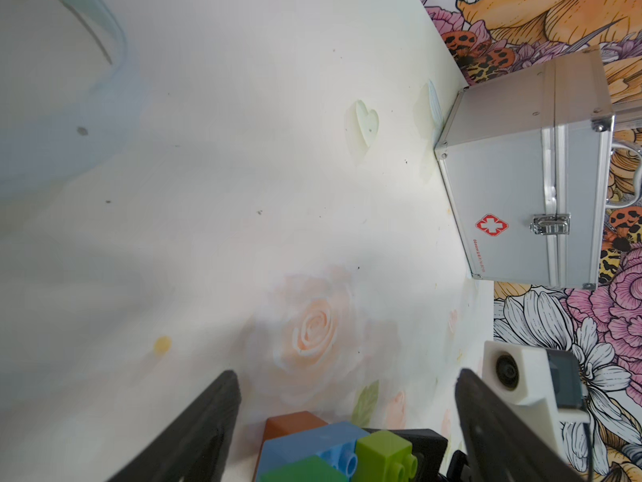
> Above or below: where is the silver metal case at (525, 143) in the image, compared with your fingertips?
Above
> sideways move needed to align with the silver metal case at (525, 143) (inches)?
Right 7.3 inches
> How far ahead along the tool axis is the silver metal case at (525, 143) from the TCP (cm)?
Roughly 23.3 centimeters
